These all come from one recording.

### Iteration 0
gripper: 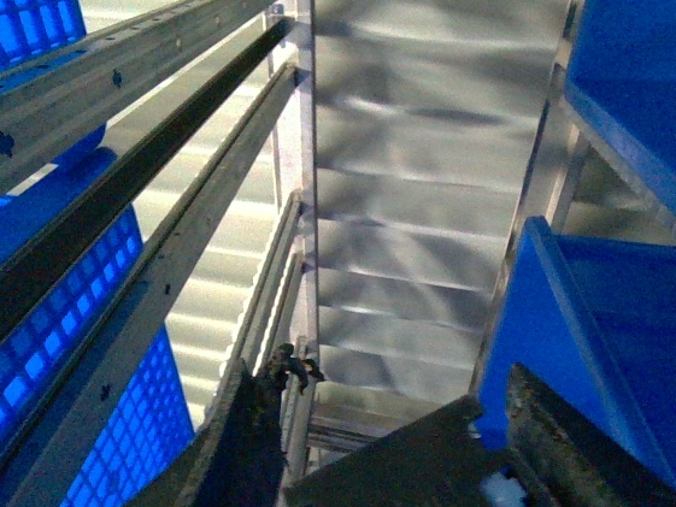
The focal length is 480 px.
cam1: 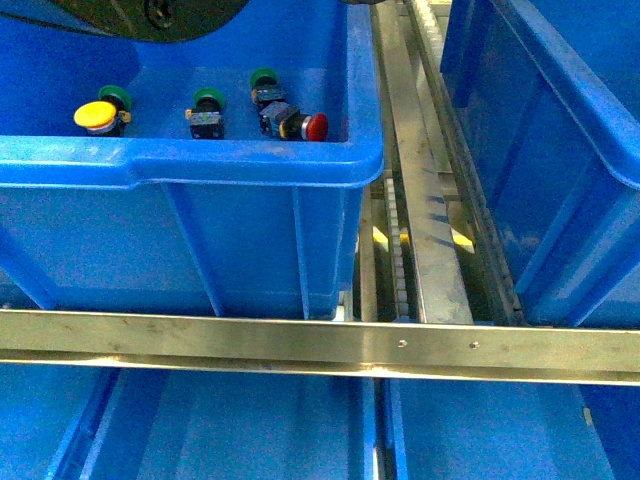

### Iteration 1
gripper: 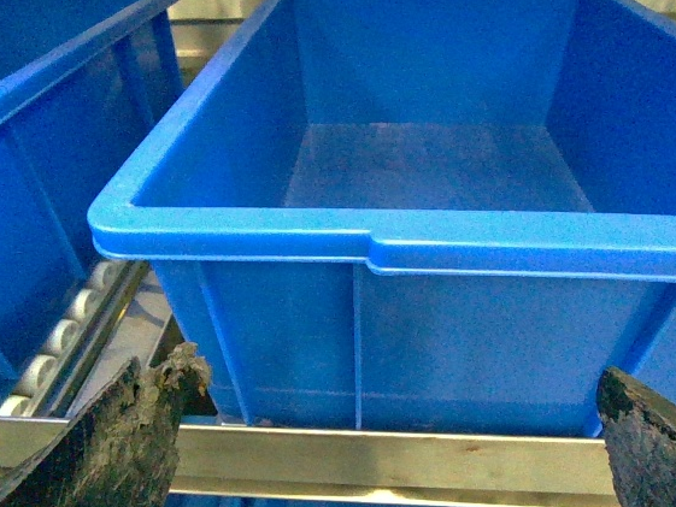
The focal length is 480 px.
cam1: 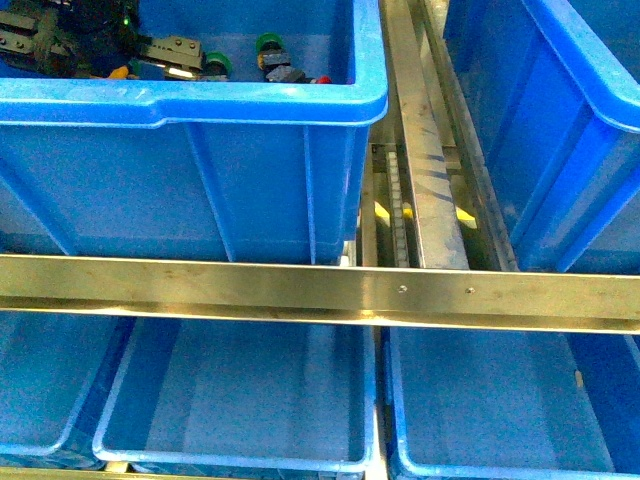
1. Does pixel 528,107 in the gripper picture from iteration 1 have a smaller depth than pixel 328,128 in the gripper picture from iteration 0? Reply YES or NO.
YES
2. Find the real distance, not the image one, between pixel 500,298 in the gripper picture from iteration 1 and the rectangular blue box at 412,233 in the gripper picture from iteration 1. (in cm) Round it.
6
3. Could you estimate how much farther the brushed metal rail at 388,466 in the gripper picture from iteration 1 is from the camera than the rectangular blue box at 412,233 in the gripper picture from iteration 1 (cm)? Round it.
10
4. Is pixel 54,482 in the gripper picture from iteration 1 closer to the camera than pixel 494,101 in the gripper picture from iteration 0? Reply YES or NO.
YES
